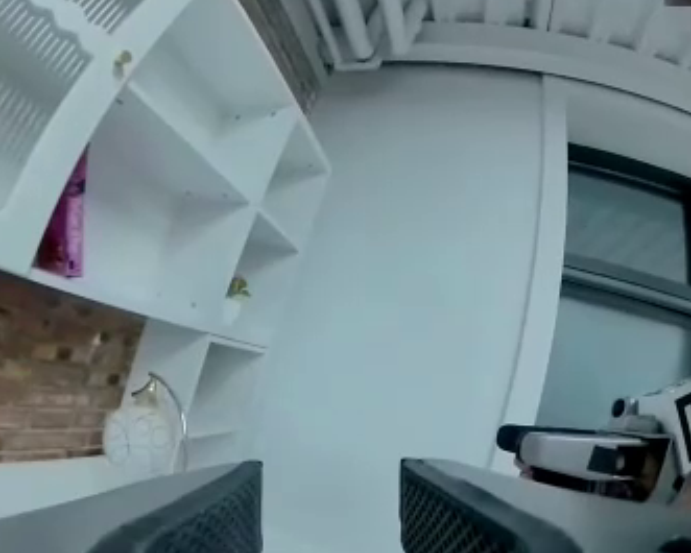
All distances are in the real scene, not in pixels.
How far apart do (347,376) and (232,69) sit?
976mm

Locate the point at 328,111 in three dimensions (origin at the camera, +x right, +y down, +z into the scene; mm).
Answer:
(-79, -828, 1496)

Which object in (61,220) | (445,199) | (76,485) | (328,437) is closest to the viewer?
(61,220)

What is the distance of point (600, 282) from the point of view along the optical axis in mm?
1203

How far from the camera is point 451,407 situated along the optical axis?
91.7cm

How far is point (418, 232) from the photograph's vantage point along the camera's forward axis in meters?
1.15

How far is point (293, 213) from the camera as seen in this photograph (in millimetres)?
1063

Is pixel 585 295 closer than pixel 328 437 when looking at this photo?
No

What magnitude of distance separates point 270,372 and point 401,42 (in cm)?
141.0

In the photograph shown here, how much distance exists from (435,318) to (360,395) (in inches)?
14.21

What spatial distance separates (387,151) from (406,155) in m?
0.09

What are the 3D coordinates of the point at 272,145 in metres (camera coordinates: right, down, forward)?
(-0.191, -0.352, 0.798)

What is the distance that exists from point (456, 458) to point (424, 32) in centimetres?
185.7

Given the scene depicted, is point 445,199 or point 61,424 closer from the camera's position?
point 61,424

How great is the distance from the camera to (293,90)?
134.7cm

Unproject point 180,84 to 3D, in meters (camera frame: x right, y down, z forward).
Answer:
(-0.432, -0.523, 0.722)

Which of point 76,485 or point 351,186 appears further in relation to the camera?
point 351,186

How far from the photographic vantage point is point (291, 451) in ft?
3.16

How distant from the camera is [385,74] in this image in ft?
4.98

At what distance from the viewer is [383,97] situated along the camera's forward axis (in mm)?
1453

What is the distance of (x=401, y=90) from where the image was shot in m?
1.44

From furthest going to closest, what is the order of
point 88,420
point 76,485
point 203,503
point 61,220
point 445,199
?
point 445,199
point 88,420
point 76,485
point 61,220
point 203,503

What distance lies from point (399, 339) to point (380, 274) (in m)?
0.24
